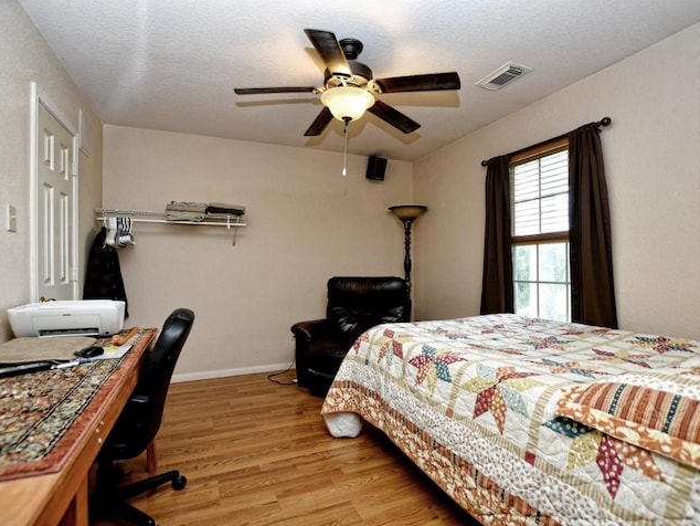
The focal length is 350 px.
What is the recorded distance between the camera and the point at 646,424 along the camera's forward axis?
34.4 inches

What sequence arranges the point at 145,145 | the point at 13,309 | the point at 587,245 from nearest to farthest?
the point at 13,309, the point at 587,245, the point at 145,145

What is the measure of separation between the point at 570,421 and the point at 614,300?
1712 millimetres

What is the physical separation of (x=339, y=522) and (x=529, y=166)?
9.74 feet

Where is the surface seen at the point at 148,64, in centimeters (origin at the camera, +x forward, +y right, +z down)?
(232, -135, -133)

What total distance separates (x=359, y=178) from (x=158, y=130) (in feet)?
7.25

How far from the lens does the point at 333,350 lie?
2969 millimetres

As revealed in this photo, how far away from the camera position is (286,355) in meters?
3.90

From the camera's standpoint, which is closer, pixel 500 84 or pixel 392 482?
pixel 392 482

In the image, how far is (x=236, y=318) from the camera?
3.72 meters

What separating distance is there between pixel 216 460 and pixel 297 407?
85cm

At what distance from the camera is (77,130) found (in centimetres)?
255

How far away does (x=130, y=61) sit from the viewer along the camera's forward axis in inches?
89.4

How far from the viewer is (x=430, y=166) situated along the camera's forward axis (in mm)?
4210

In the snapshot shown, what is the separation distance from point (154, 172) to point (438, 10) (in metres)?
2.95

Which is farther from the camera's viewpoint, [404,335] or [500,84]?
[500,84]

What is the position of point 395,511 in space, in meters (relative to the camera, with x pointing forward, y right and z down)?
(1.65, 0.22, 1.17)

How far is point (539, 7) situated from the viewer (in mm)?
1801

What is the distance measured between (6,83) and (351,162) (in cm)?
313

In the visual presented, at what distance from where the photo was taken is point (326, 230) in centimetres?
411

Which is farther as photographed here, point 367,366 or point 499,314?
point 499,314

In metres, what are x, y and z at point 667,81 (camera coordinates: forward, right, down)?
(2.07, 1.89, -1.08)

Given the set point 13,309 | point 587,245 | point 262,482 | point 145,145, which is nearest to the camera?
point 13,309
